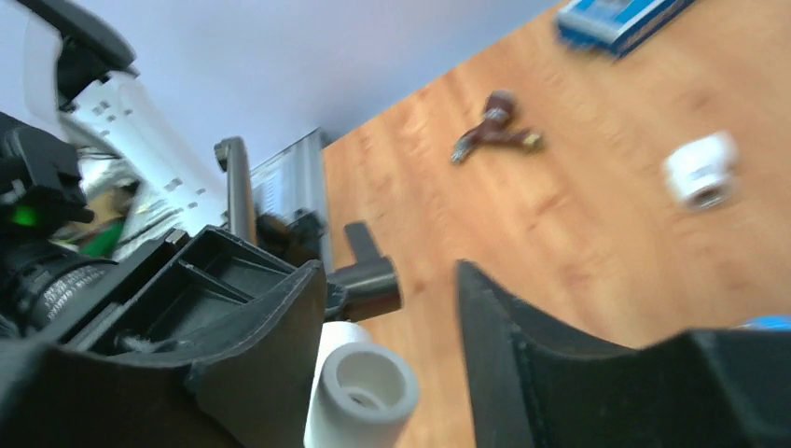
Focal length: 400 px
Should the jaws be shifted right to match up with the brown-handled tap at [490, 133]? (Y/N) Y
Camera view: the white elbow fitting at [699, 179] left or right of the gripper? right
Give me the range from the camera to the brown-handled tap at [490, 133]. 50.1cm
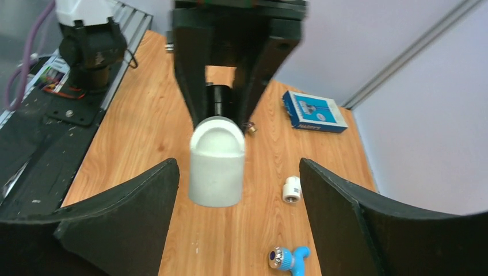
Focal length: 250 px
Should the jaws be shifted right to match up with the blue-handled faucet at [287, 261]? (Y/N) Y
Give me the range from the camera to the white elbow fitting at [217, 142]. 14.7cm
